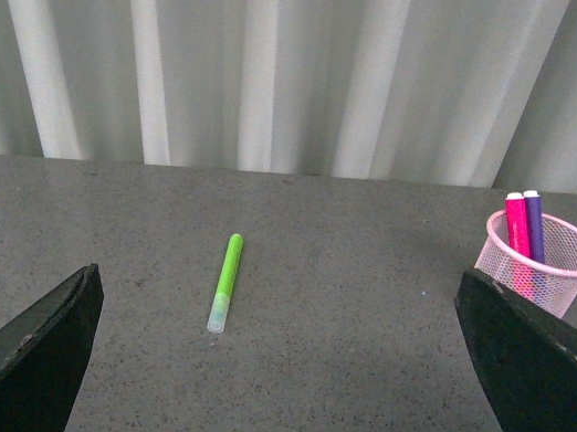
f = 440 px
the pink pen depth estimate - 0.388 metres
the pink pen horizontal side vs hand - Right
